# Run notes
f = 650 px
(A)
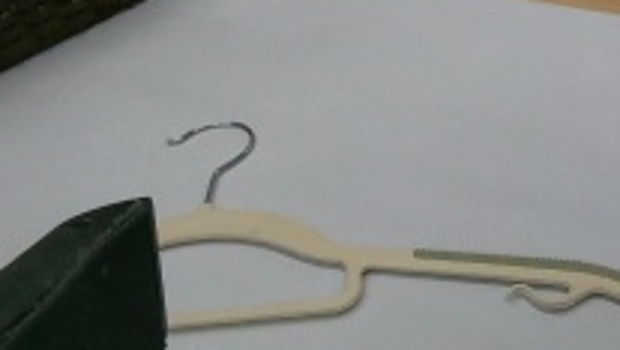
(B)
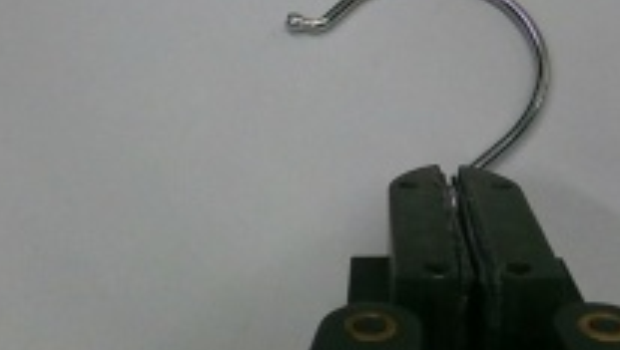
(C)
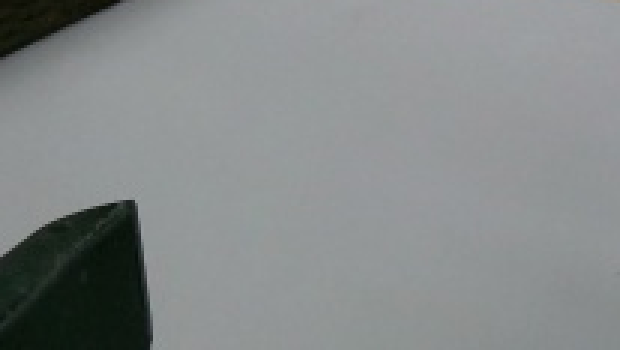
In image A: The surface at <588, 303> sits 23.7 cm from the camera.
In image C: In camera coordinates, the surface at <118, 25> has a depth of 49.0 cm.
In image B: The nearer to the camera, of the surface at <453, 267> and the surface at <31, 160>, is the surface at <453, 267>.
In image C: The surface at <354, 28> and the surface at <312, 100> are 8.6 cm apart.
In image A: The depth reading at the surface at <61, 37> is 51.9 cm.
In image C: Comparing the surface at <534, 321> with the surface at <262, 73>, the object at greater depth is the surface at <262, 73>.
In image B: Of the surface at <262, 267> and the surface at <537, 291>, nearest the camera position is the surface at <537, 291>.
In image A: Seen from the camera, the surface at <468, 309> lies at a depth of 24.7 cm.
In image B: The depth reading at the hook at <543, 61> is 11.8 cm.
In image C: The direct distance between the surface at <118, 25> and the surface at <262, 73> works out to 14.5 cm.
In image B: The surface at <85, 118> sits 13.3 cm from the camera.
